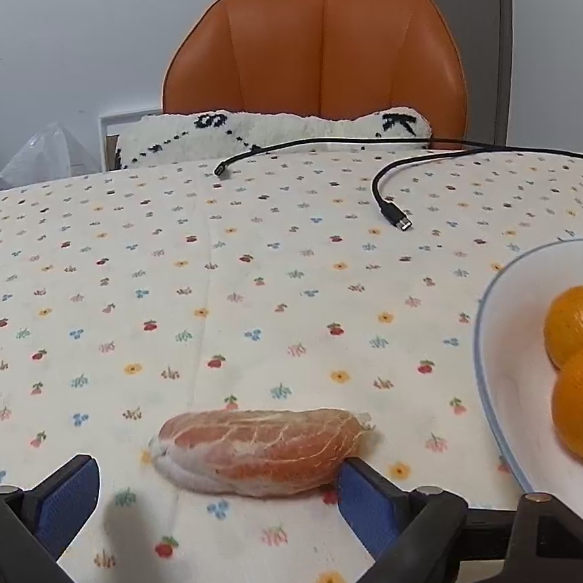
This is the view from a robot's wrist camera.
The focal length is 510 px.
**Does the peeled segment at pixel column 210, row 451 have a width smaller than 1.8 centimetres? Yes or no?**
no

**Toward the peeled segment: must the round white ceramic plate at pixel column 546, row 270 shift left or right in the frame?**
left

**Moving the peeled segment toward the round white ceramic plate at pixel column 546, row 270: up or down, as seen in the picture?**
up

